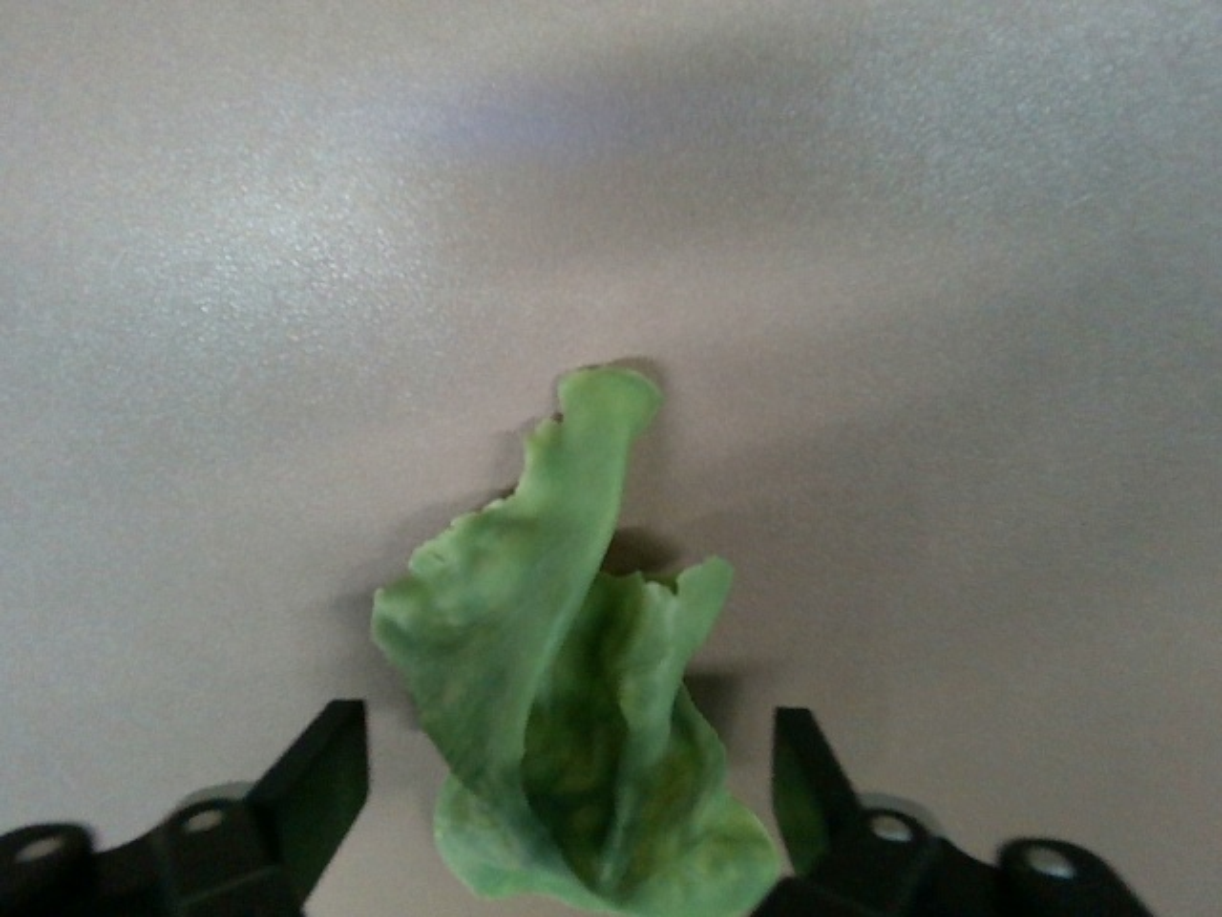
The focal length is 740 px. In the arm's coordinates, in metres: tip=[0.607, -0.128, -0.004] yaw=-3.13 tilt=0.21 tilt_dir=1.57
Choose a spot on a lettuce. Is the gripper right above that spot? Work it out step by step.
Lettuce: at (571, 669)
Where the gripper would land: (570, 746)
Offset right in the picture ≈ 0.003 m
Offset up in the picture ≈ 0.034 m
Picture right, in the arm's axes = (cos(yaw), sin(yaw)) = (cos(-3.13), sin(-3.13)) = (-1.000, -0.012)
Picture up, in the arm's axes = (-sin(yaw), cos(yaw)) = (0.012, -1.000)
Move = offset right × picture right + offset up × picture up = 0.003 × (-1.000, -0.012) + 0.034 × (0.012, -1.000) = (-0.003, -0.034) m
Target = tip + move = (0.607, -0.128) + (-0.003, -0.034) = (0.604, -0.162) m
Length of the move = √((-0.003)² + (-0.034)²) = 0.034 m
Lined up (within 0.02 m)? 0.034 ≥ 0.02, so no
